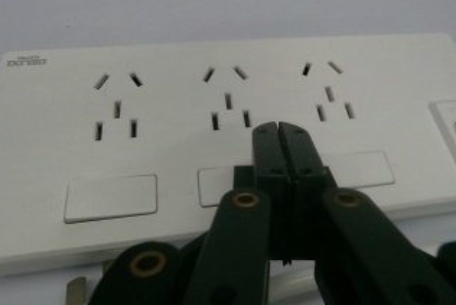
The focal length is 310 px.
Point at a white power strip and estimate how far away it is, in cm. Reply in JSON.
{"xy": [114, 140], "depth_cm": 11.6}
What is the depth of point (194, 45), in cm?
14.2
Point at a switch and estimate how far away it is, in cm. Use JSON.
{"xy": [114, 197], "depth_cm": 10.5}
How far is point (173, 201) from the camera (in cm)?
10.8
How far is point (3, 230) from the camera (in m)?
0.098
